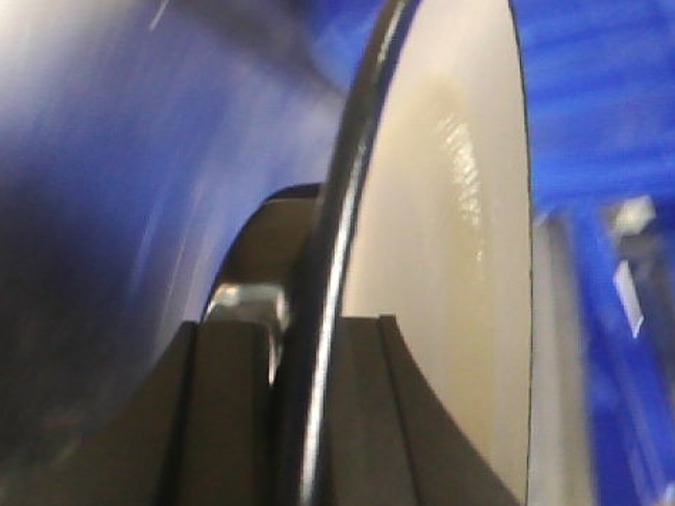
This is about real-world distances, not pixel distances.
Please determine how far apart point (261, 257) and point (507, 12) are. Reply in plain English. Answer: 129 mm
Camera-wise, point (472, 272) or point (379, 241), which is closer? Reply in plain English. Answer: It's point (379, 241).
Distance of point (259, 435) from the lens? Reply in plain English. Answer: Depth: 88 mm.
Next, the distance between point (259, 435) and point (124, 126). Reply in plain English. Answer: approx 245 mm
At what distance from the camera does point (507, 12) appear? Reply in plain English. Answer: I'd say 204 mm.
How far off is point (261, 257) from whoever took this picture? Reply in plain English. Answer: Estimated at 116 mm.
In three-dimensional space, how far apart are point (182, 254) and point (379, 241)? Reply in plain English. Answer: Approximately 168 mm.
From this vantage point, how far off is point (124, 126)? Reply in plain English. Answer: Around 304 mm.
